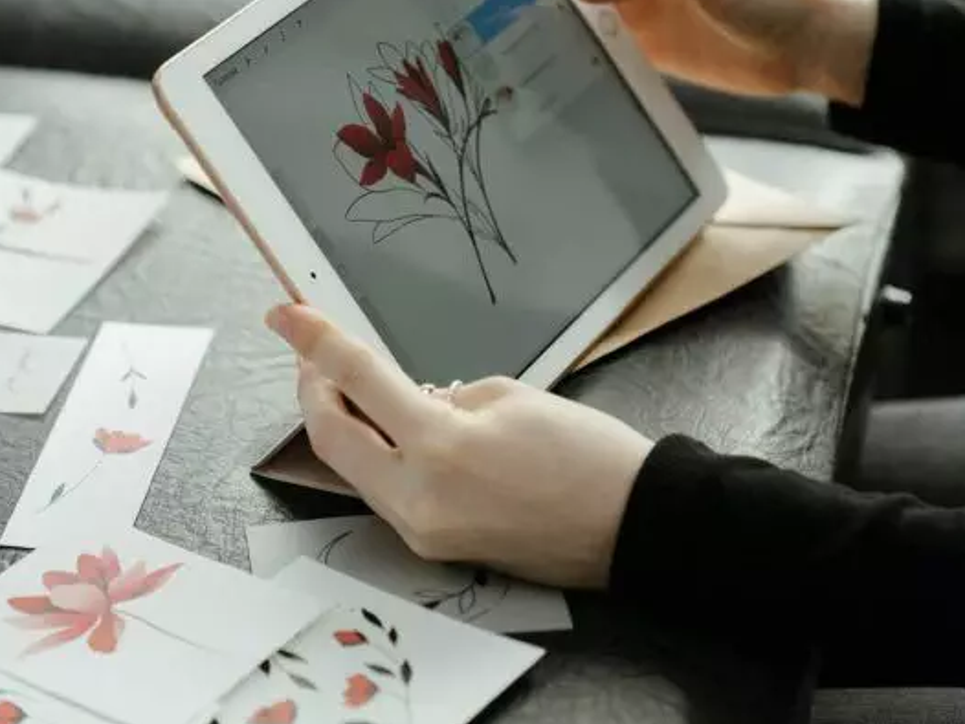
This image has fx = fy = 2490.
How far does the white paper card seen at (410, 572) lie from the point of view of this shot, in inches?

33.0

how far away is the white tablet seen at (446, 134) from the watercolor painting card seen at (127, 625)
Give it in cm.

22.6

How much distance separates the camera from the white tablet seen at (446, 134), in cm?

92.5

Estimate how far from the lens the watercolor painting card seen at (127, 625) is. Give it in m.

0.814

